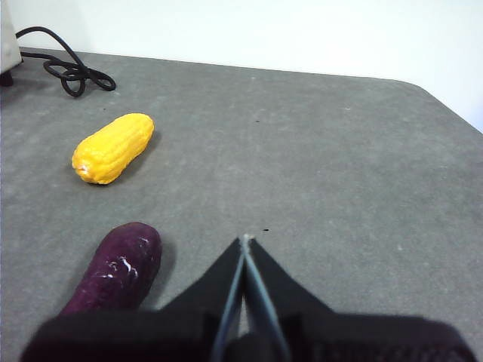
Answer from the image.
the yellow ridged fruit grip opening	4.4 cm
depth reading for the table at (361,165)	43.5 cm
